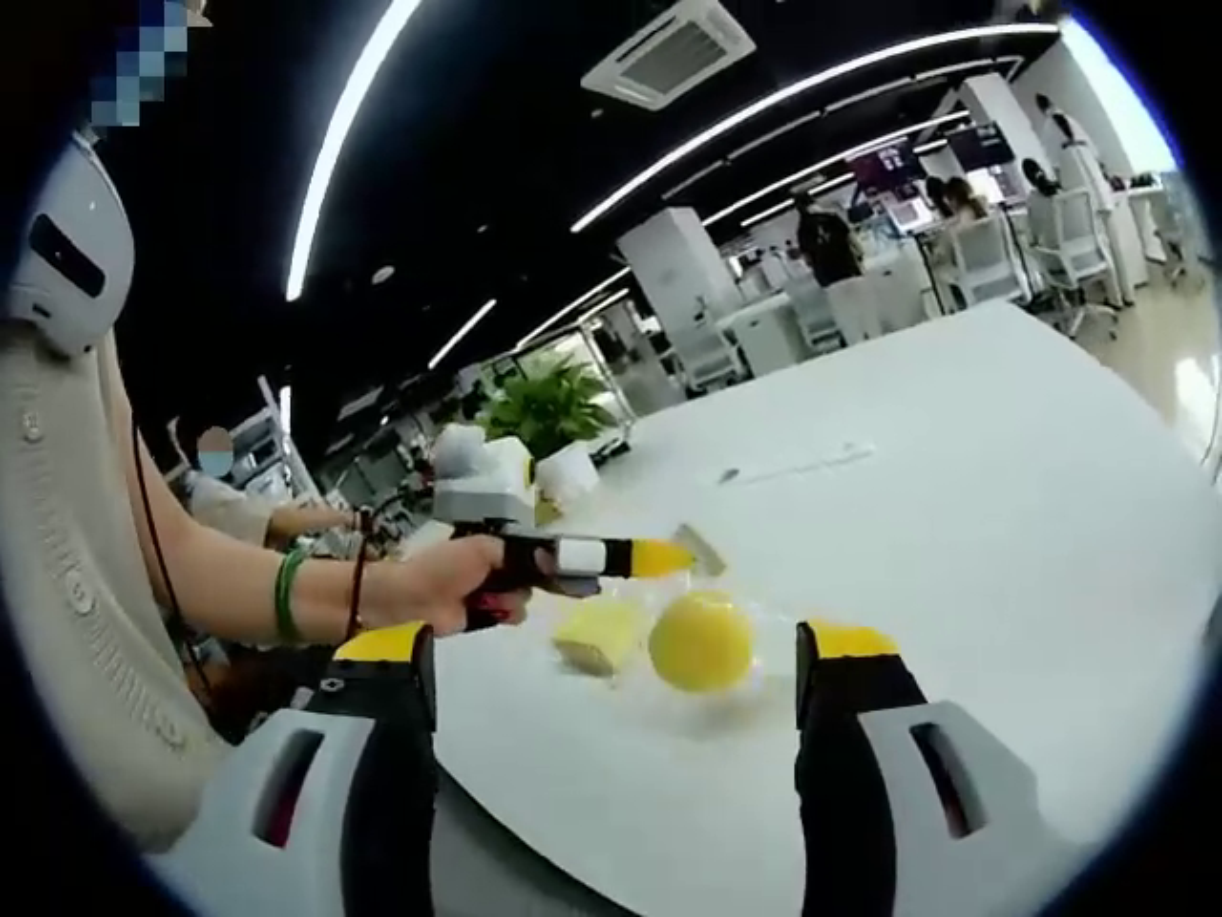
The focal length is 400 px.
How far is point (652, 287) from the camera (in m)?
5.259
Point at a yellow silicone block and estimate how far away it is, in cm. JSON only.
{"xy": [596, 639], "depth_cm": 38.3}
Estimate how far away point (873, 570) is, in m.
0.310
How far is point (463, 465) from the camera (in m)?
0.264
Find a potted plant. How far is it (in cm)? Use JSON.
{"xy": [545, 409], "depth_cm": 92.8}
